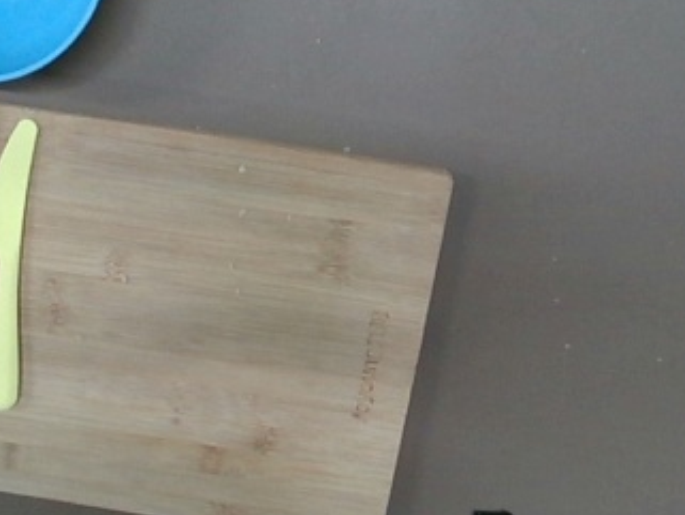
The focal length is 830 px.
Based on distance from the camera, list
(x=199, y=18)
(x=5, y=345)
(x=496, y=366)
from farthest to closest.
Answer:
(x=496, y=366) → (x=5, y=345) → (x=199, y=18)

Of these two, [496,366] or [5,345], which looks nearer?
[5,345]

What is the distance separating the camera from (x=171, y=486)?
1.653 feet

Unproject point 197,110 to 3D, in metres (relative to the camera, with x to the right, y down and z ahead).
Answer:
(-0.081, -0.082, 0.454)

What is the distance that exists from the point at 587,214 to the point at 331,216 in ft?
0.48

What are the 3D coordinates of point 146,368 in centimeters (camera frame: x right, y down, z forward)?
(-11.6, 6.5, 48.2)

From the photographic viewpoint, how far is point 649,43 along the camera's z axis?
0.45m

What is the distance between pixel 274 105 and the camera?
0.46 m

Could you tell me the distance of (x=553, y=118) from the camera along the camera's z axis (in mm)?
463

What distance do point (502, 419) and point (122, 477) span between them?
0.23 m

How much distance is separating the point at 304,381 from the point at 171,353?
7.9 cm

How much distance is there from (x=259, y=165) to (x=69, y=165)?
0.346 ft

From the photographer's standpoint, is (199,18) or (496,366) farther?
(496,366)

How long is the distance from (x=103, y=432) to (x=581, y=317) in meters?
0.29

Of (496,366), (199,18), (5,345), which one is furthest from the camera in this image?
(496,366)

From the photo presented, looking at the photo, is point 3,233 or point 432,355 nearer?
point 3,233

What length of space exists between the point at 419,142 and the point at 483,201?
0.166 ft

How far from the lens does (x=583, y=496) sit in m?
0.53

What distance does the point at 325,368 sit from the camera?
48.5cm

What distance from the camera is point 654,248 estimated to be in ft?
1.60

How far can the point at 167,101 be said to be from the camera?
17.79 inches

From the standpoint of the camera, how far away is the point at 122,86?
449 millimetres

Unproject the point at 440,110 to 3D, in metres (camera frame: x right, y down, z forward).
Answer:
(0.053, -0.082, 0.460)
